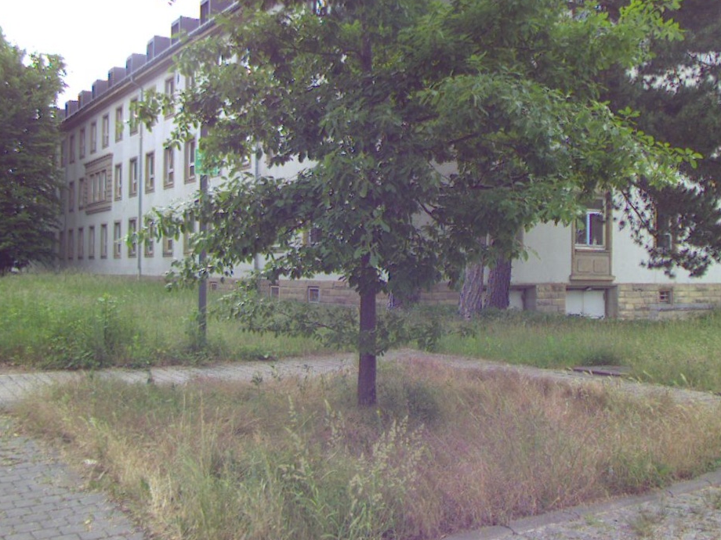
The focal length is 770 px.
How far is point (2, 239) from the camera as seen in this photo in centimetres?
4424

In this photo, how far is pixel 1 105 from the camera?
45.2m

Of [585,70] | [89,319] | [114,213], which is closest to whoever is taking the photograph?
[585,70]

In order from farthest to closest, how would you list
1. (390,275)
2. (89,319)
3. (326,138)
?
(89,319) > (390,275) > (326,138)

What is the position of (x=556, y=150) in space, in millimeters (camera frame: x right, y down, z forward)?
(1908, -1125, 7657)

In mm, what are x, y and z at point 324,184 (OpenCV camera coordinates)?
(-296, -658, 6105)

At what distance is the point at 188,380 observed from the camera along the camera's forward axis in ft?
28.7

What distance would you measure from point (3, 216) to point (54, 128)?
9.51 m

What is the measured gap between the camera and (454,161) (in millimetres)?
8322

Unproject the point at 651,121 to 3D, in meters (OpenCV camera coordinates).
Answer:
(5.55, -2.75, 15.07)

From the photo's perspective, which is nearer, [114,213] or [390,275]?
[390,275]

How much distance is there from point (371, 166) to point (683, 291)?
2803cm

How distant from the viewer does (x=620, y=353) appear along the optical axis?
11417 millimetres

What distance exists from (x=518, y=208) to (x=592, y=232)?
24.3 metres

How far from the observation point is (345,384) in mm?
8176

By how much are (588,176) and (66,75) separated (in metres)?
52.7

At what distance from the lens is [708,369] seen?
978 centimetres

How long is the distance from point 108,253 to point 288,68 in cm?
4345

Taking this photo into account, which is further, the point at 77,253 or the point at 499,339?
the point at 77,253

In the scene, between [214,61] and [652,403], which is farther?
[652,403]

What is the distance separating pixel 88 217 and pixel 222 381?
46.5m

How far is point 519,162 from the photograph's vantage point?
24.0 feet

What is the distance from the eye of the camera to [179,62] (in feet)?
21.0
